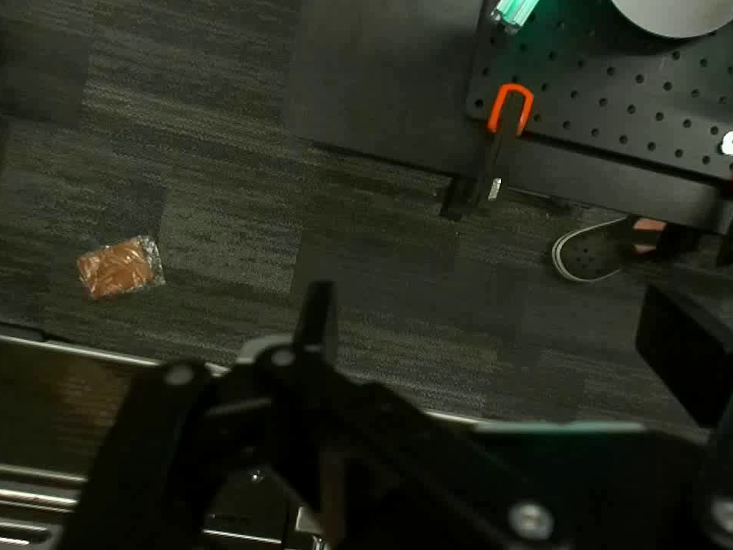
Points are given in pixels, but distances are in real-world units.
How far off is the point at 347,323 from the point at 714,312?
0.95 m

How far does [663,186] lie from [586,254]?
0.93 m

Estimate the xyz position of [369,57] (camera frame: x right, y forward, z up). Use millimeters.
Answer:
(3, 509, 197)

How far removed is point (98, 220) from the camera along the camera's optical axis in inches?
53.53

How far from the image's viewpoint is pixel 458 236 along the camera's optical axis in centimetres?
138.8

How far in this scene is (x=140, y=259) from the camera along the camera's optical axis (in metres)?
1.37

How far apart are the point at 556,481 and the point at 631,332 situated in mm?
1512

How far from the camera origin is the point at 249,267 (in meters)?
1.38

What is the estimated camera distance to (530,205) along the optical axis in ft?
4.53

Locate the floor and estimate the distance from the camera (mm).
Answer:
(227, 228), 1370 mm

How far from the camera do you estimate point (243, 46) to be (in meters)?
1.33

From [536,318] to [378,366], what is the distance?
42.2 cm

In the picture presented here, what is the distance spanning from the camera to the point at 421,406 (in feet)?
4.70

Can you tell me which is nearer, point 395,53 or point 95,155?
point 395,53

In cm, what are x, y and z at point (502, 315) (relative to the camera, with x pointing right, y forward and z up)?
(34.8, 141.6, -10.2)

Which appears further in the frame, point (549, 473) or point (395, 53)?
point (395, 53)

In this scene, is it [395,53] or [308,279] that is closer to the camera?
[395,53]

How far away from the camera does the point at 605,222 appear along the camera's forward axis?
1.40 meters
